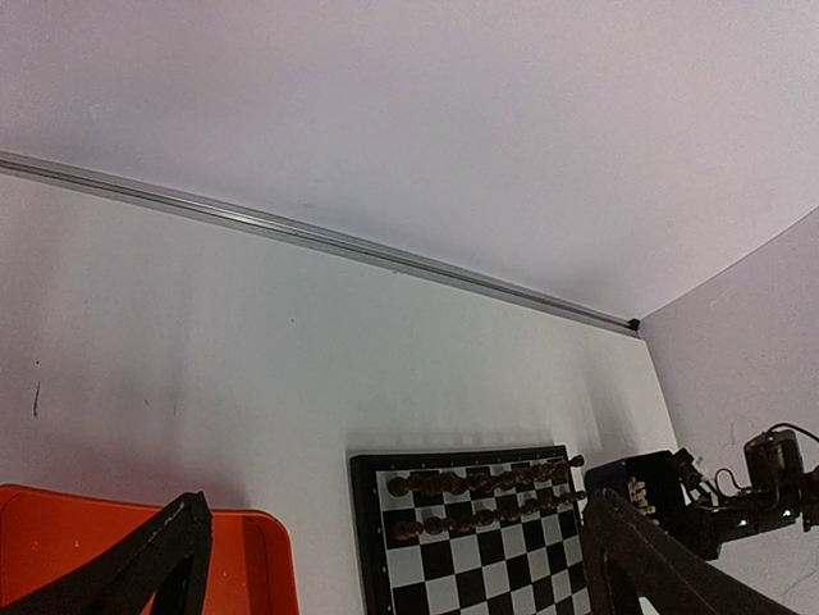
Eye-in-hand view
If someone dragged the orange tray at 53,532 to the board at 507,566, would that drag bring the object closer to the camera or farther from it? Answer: Farther.
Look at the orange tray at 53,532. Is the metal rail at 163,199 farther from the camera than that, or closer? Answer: Farther.
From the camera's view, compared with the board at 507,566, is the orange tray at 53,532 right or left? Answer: Left.
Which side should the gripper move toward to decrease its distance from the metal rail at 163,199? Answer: Left.
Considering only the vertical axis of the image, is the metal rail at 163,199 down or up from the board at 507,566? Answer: Up.
